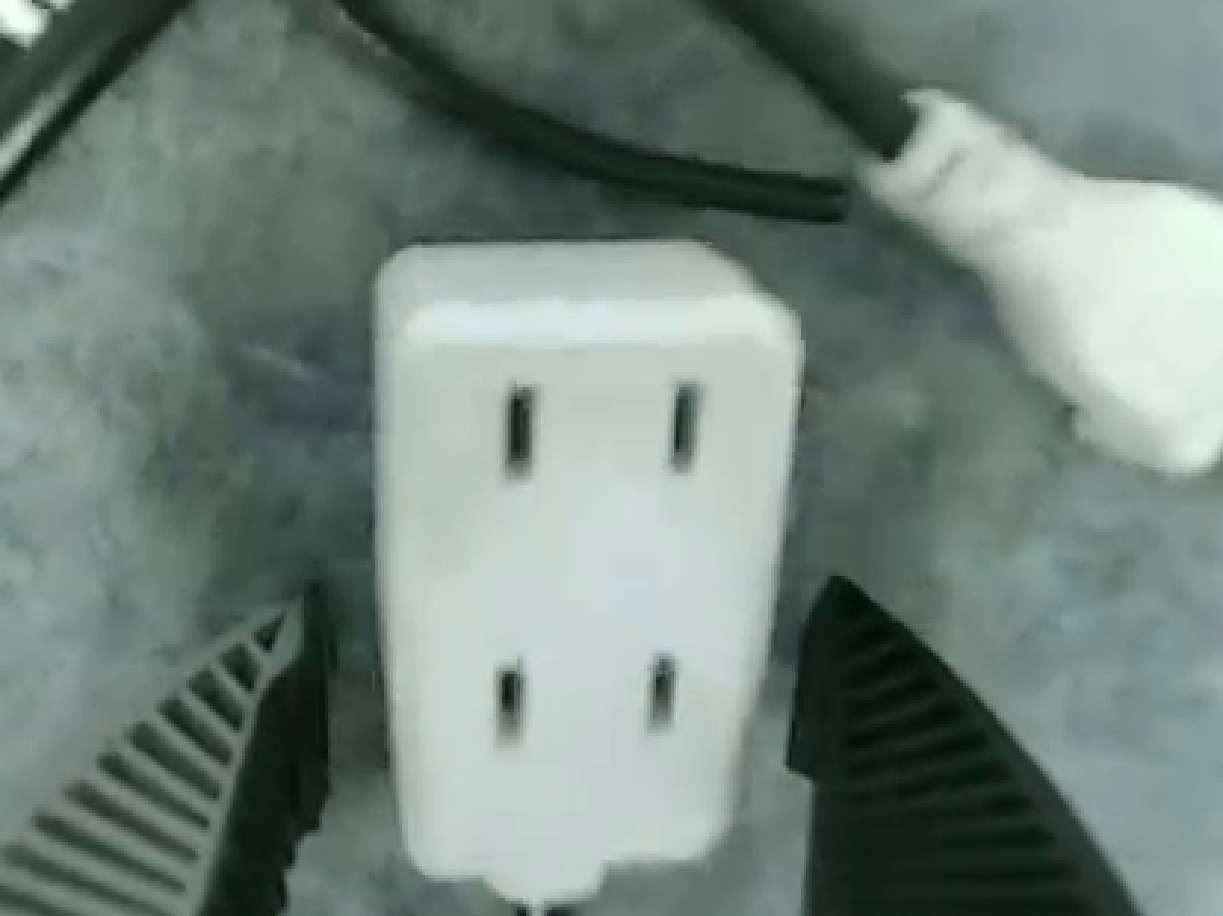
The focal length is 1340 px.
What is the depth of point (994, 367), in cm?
10.4
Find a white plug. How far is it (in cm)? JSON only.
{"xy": [583, 400], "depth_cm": 8.6}
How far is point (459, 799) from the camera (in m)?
0.096
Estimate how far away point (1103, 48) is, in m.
0.095
